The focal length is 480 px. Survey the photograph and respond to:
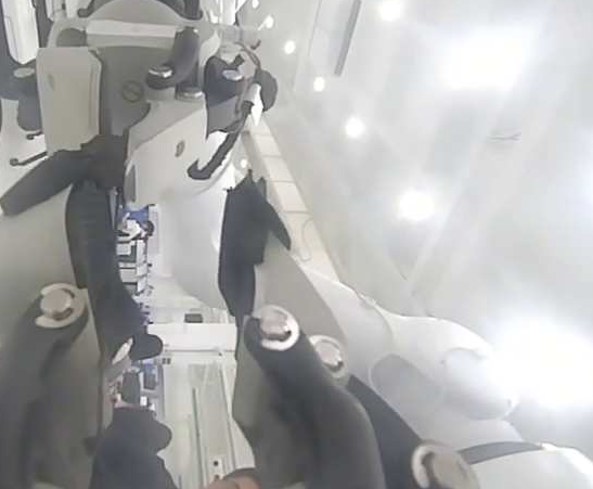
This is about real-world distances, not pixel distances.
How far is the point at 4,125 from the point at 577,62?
4.19 m

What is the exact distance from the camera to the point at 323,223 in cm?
636.2

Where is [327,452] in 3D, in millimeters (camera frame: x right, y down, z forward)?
(3, 30, 76)

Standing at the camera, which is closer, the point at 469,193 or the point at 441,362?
the point at 441,362

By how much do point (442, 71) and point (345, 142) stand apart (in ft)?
4.80

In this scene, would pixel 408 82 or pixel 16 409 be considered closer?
pixel 16 409

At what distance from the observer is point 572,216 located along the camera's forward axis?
4.34 m

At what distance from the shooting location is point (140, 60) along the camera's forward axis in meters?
0.17

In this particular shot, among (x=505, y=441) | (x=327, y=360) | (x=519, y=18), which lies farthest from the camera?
(x=519, y=18)

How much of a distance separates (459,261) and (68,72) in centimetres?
527.5

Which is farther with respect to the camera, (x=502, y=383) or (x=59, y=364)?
(x=502, y=383)

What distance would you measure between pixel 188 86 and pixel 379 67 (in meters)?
5.92

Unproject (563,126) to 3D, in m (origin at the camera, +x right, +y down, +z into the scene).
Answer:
(1.977, -0.961, 4.343)

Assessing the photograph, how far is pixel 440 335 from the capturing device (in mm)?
573

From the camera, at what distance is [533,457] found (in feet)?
1.56

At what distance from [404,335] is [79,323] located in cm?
50.7

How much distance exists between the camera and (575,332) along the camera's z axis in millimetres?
4403

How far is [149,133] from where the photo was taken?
131 mm

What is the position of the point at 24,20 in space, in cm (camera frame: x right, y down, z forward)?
(-121.2, -100.5, 186.6)

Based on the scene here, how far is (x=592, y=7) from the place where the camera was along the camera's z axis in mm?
4119

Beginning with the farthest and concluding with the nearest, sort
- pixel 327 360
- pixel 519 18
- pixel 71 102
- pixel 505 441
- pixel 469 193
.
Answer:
1. pixel 469 193
2. pixel 519 18
3. pixel 505 441
4. pixel 71 102
5. pixel 327 360

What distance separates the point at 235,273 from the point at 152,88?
0.245 ft

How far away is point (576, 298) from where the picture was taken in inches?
172.65
